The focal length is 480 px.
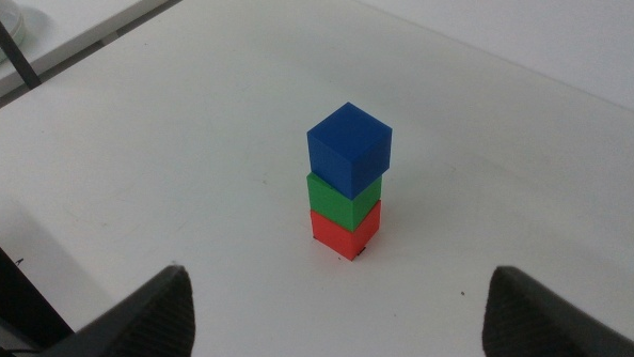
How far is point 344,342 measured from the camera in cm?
44.0

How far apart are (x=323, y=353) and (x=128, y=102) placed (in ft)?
1.39

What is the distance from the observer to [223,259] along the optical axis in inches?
19.63

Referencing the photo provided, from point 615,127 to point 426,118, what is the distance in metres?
0.22

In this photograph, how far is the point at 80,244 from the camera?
523 mm

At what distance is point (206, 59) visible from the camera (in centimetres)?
68.8

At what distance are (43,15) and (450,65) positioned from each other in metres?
0.66

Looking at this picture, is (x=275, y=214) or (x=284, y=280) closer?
(x=284, y=280)

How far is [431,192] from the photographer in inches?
20.94

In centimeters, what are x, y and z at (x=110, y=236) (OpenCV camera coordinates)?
(-22.4, 6.3, 52.5)

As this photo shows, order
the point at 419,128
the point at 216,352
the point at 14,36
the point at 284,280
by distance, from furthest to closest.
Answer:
1. the point at 14,36
2. the point at 419,128
3. the point at 284,280
4. the point at 216,352

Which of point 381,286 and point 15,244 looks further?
point 15,244

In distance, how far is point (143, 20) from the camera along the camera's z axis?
815 millimetres

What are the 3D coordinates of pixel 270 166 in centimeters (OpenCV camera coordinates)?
(-5.5, -1.4, 56.5)

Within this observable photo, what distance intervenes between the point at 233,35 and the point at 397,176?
34.5 centimetres

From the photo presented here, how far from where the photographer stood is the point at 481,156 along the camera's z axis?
56.0cm

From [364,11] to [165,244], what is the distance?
45.5 centimetres

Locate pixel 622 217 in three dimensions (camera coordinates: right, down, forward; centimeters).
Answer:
(31.5, 4.0, 50.3)

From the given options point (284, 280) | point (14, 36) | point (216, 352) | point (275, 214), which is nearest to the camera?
point (216, 352)

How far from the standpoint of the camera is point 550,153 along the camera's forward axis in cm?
55.8

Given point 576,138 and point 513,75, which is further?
point 513,75

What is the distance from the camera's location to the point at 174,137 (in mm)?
605

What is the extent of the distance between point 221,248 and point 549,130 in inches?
15.86
